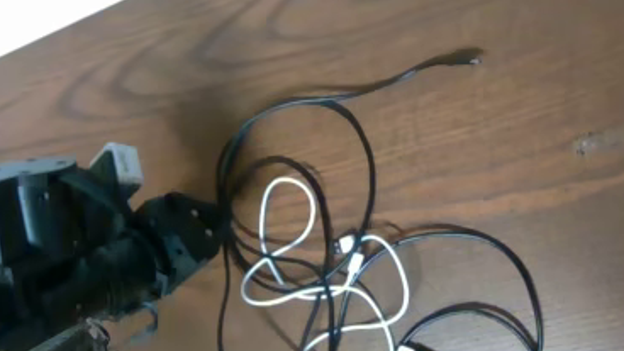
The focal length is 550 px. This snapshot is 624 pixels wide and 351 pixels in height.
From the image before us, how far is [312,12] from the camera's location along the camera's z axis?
55.9cm

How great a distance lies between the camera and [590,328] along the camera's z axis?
1.379 ft

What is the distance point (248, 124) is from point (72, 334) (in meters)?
0.492

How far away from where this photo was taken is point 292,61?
56.4cm

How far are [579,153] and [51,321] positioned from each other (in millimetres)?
405

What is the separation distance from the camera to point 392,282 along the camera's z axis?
1.627 feet

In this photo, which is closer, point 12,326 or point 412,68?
point 12,326

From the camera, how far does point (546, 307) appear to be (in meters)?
0.436

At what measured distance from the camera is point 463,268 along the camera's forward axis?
0.469m

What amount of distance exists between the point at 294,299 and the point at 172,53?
0.305 meters

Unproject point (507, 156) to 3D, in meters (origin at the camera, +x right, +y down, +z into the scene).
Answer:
(0.170, -0.016, 0.462)

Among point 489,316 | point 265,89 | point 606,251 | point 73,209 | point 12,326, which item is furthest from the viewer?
point 265,89

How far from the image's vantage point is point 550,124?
0.449m

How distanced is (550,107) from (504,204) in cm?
9.1

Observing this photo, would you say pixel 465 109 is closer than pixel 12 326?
No

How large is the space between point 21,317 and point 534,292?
1.216 ft

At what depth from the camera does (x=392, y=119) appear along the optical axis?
51.1 cm

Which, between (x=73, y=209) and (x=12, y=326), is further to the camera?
(x=73, y=209)

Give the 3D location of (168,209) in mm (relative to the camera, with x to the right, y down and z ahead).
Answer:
(-112, 27, 450)

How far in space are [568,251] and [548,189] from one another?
0.054 meters

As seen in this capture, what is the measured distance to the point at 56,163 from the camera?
37.9 centimetres

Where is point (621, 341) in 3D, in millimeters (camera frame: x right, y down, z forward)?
(245, 132, 409)

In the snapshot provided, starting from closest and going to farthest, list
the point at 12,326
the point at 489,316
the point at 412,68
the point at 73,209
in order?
1. the point at 12,326
2. the point at 73,209
3. the point at 489,316
4. the point at 412,68
